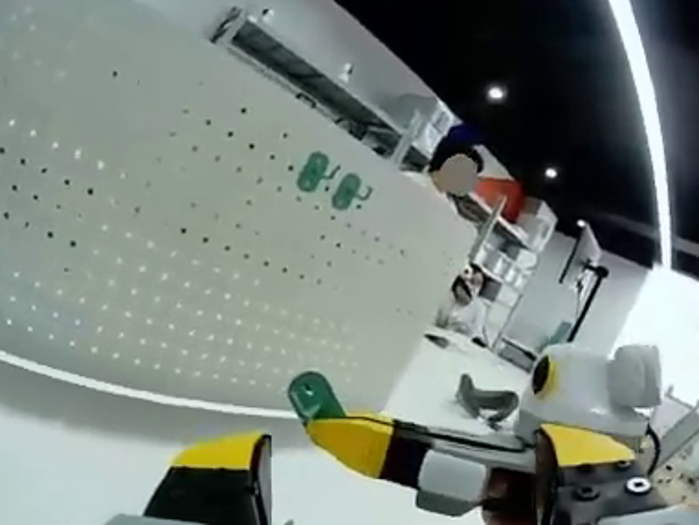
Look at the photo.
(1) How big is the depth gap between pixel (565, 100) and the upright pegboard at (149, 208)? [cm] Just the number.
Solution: 254
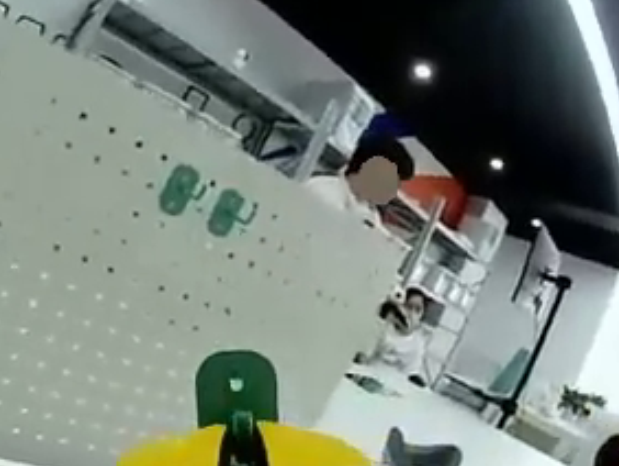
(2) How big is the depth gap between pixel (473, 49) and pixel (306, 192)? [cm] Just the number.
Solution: 263
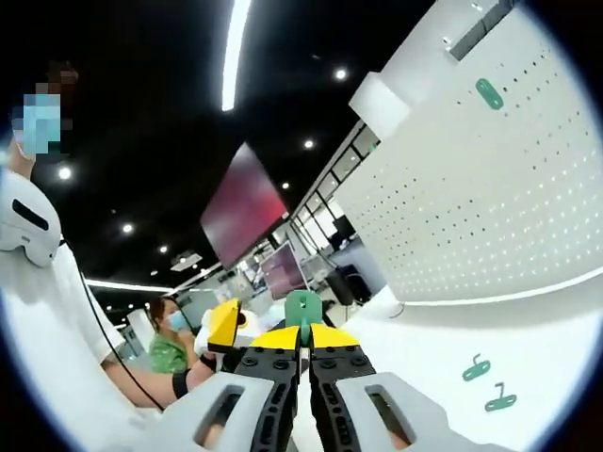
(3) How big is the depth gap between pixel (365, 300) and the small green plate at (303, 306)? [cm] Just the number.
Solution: 233
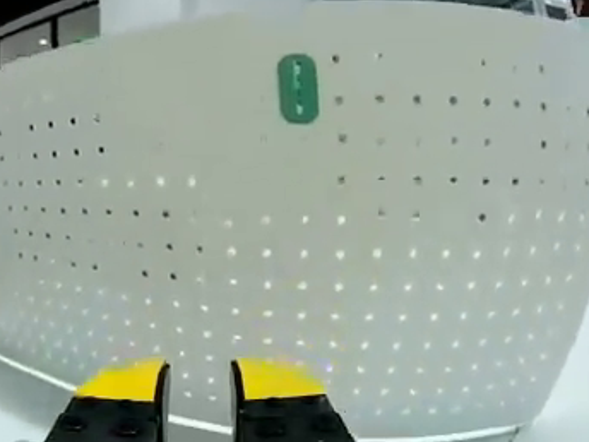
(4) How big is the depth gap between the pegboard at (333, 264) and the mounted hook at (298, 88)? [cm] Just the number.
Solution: 3
